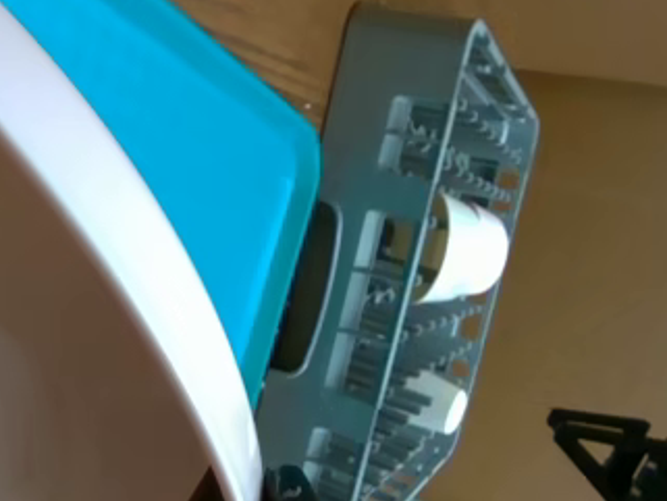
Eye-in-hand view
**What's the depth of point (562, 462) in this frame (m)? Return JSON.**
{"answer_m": 1.117}

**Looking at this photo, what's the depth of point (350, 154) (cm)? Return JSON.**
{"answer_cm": 56.2}

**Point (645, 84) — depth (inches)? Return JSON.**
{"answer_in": 44.2}

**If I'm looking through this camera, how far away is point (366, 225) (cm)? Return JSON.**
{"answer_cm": 55.9}

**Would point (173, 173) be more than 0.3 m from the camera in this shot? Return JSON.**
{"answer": true}

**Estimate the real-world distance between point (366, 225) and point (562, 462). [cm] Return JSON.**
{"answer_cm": 74.2}

